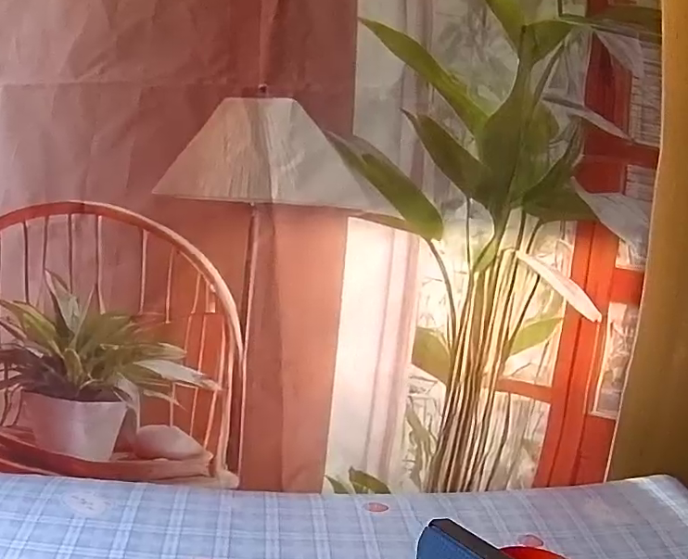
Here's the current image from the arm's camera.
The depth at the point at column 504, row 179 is 80.4 cm.
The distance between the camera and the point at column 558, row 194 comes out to 81.0 cm.
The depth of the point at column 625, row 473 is 91.8 cm.
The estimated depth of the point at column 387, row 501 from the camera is 78.4 cm.
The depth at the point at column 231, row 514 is 72.0 cm.
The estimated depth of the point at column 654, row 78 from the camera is 78.1 cm.
